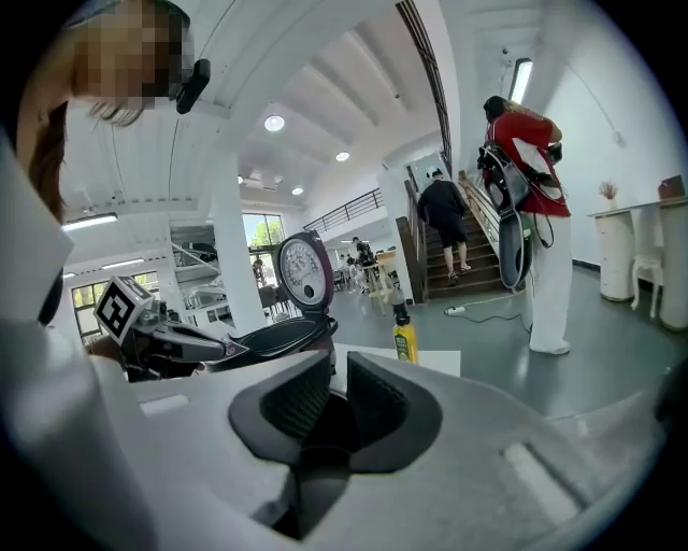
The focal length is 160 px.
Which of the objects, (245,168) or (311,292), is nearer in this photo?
(311,292)

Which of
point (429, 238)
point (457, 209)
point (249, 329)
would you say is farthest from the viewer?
point (429, 238)

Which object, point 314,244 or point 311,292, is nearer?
point 314,244

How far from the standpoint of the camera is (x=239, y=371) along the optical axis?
6.1cm

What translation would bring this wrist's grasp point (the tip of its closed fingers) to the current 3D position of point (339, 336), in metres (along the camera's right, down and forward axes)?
(-0.007, 0.811, 1.943)

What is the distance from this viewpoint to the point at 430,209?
2.196 meters

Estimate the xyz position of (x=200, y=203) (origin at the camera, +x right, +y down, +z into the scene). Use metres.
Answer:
(-2.319, -1.111, 2.081)

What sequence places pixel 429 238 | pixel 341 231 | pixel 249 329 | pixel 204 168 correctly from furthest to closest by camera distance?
pixel 341 231 → pixel 429 238 → pixel 204 168 → pixel 249 329

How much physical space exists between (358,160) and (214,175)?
18.877 feet

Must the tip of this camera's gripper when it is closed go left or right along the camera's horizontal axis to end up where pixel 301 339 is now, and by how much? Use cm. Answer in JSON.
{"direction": "left", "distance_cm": 8.5}

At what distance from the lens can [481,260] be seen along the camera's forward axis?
6.683ft

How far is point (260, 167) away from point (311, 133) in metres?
2.091

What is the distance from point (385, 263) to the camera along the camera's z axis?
97.37 inches

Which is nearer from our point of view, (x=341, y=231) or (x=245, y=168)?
(x=245, y=168)

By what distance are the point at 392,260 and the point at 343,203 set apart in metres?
4.753

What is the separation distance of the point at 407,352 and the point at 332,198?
699.4 centimetres

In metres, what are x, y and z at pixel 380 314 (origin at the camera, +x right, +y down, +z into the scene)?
(0.593, 0.655, 2.329)

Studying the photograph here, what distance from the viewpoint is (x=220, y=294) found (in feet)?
5.371

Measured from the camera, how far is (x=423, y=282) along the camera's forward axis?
2.290m

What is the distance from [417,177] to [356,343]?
6042mm

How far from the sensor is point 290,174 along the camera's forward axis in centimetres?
575.2

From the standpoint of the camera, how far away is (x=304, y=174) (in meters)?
6.035

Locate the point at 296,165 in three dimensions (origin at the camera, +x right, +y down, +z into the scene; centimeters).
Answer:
(-164.8, -395.7, 533.7)

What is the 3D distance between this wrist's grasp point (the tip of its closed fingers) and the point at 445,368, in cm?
43.5

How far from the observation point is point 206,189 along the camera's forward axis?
181.2 centimetres

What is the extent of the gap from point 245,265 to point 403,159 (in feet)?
20.295

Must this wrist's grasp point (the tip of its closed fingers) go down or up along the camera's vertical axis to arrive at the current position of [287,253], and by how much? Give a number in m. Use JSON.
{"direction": "up", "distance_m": 0.116}
